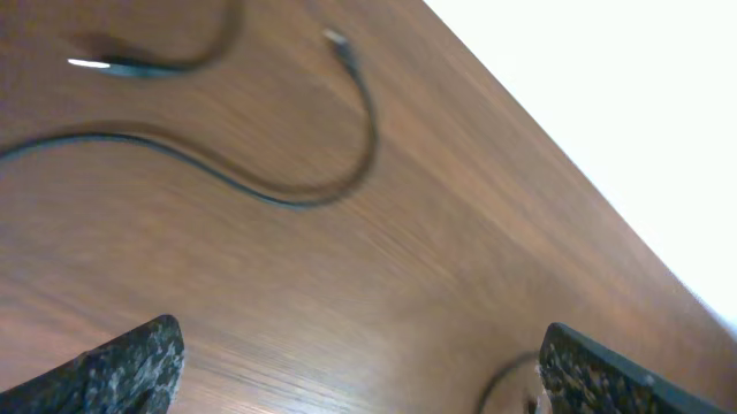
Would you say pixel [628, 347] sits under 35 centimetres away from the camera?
No.
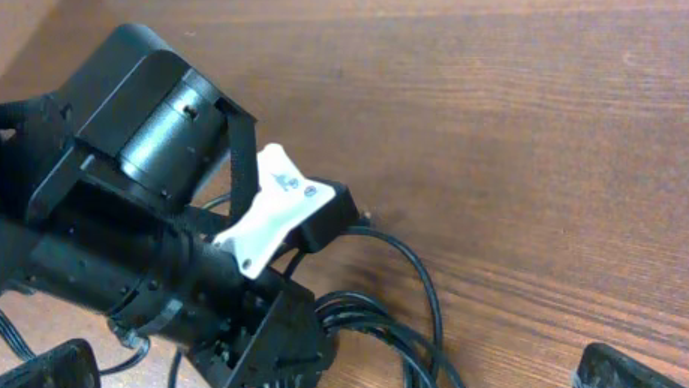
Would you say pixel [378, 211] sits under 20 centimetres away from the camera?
No.
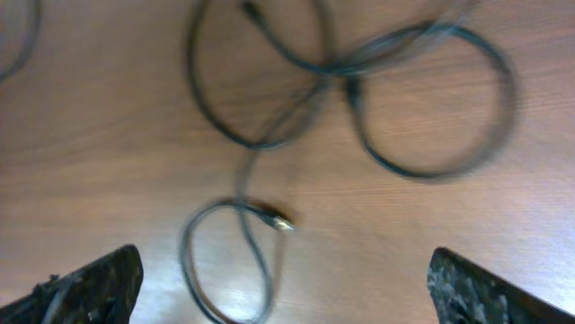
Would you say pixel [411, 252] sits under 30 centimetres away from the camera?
Yes.
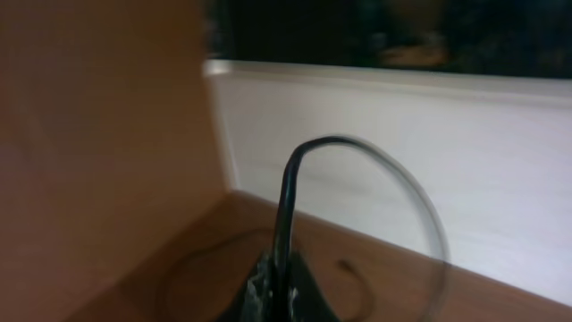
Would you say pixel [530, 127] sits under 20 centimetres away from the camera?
No.
